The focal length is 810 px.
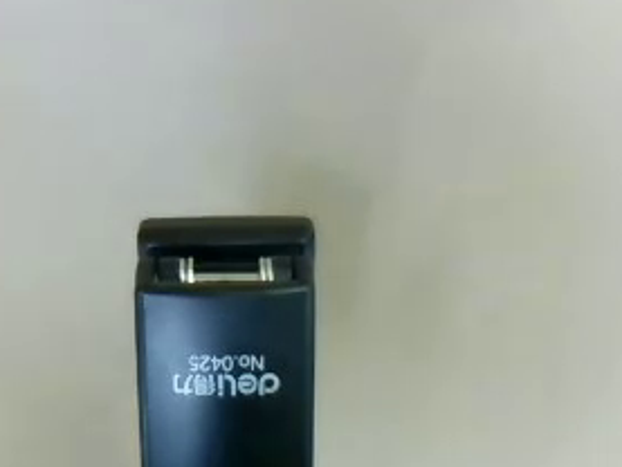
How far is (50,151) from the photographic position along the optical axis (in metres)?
0.232

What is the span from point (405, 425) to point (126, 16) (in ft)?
0.520

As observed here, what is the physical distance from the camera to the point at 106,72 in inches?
8.90

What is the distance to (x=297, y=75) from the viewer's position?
23.1 centimetres

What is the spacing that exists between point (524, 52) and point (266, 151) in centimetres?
8.2

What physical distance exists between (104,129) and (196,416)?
14.1cm

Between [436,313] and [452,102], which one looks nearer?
[452,102]

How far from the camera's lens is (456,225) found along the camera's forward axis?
249 millimetres

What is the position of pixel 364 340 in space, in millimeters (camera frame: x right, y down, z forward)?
(17, 34, 258)

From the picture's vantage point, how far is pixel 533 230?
0.251m

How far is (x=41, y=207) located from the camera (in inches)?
9.34

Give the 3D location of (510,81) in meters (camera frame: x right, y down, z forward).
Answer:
(0.060, -0.045, 0.236)

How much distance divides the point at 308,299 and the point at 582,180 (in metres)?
0.162

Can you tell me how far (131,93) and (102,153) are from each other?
0.020 meters

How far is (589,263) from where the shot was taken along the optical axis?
0.839 feet

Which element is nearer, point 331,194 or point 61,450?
point 331,194

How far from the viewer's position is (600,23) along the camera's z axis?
232mm

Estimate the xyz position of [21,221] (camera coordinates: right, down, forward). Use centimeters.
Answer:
(-8.8, -0.5, 23.8)

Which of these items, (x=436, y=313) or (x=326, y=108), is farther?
(x=436, y=313)

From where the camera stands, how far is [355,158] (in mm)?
240

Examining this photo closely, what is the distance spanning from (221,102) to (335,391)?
0.101 m
